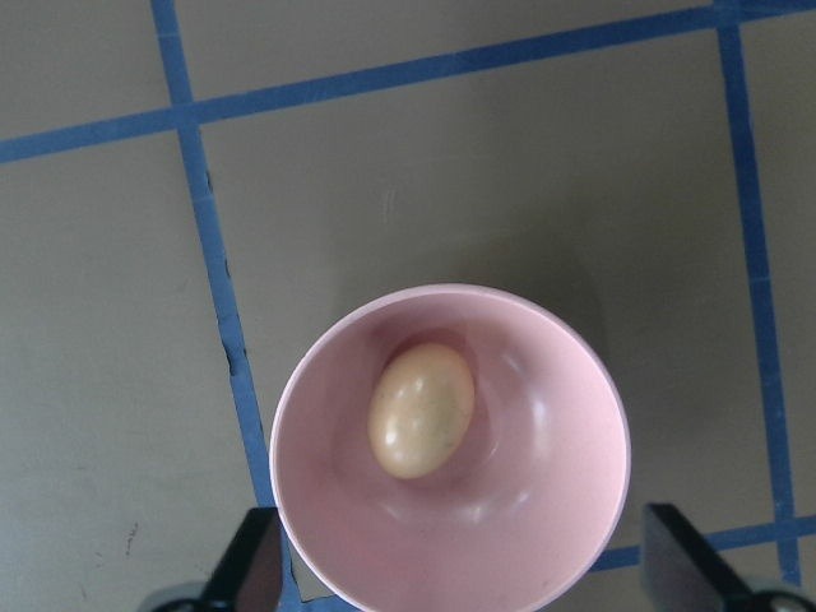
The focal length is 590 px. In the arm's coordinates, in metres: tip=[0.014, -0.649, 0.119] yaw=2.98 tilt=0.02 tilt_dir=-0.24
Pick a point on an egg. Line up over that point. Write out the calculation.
Egg: pixel (421, 413)
Where the gripper would land: (445, 426)
Error right in the image: about -0.010 m
Error up in the image: about 0.005 m
Image right, in the arm's axes = (cos(yaw), sin(yaw)) = (cos(2.98), sin(2.98)) = (-0.987, 0.161)
Image up, in the arm's axes = (-sin(yaw), cos(yaw)) = (-0.161, -0.987)
Move = error right * image right + error up * image up = -0.010 * (-0.987, 0.161) + 0.005 * (-0.161, -0.987) = (0.009, -0.007) m
Target = tip + move = (0.014, -0.649) + (0.009, -0.007) = (0.023, -0.656) m
Distance to move = sqrt(0.009^2 + (-0.007)^2) = 0.011 m
Lined up to begin with (within 0.02 m)? 0.011 < 0.02, so yes
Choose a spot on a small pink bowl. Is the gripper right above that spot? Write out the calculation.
Small pink bowl: pixel (497, 532)
Where the gripper would land: (445, 426)
Error right in the image: about 0.022 m
Error up in the image: about -0.050 m
Image right, in the arm's axes = (cos(yaw), sin(yaw)) = (cos(2.98), sin(2.98)) = (-0.987, 0.161)
Image up, in the arm's axes = (-sin(yaw), cos(yaw)) = (-0.161, -0.987)
Move = error right * image right + error up * image up = 0.022 * (-0.987, 0.161) + (-0.050) * (-0.161, -0.987) = (-0.014, 0.053) m
Target = tip + move = (0.014, -0.649) + (-0.014, 0.053) = (0.000, -0.596) m
Distance to move = sqrt((-0.014)^2 + 0.053^2) = 0.055 m
Lined up (within 0.02 m)? 0.055 >= 0.02, so no
